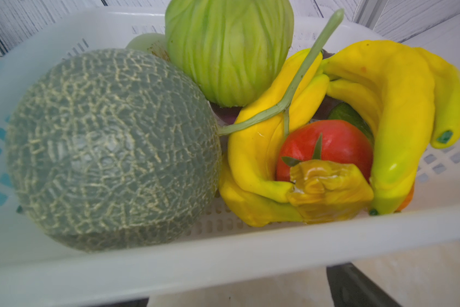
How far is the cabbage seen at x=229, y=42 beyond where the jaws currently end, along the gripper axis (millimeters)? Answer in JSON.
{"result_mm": 42}
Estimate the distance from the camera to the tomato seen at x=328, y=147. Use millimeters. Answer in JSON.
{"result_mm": 114}
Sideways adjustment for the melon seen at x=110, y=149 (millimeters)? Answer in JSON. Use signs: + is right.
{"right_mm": -45}
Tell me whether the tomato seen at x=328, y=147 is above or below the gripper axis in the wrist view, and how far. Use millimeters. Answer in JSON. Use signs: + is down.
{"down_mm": -40}
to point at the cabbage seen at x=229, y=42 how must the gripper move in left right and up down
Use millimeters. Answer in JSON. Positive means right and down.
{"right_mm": -6, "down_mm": -93}
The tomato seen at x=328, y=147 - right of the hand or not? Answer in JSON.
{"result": true}
